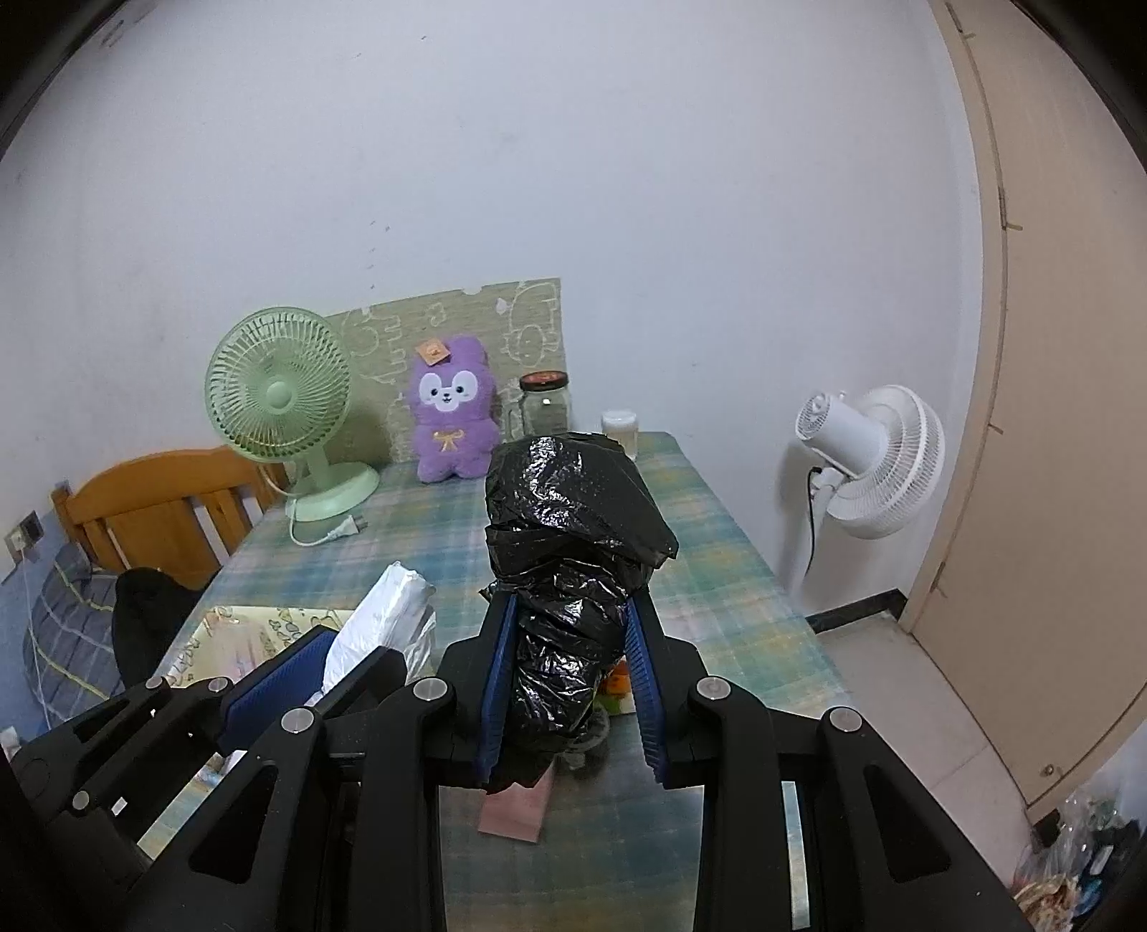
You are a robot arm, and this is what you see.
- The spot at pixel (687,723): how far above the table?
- About 22.5 centimetres.
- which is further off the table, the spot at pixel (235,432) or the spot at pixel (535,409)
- The spot at pixel (235,432).
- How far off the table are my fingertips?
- About 20.4 centimetres.
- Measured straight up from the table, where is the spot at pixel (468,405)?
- About 11.1 centimetres.
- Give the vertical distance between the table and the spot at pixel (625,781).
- About 0.0 centimetres.
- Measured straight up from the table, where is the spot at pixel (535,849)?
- About 0.0 centimetres.
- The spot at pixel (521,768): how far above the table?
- About 18.0 centimetres.
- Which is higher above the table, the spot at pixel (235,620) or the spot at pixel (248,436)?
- The spot at pixel (248,436).
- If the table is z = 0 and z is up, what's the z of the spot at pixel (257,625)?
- About 8.8 centimetres.
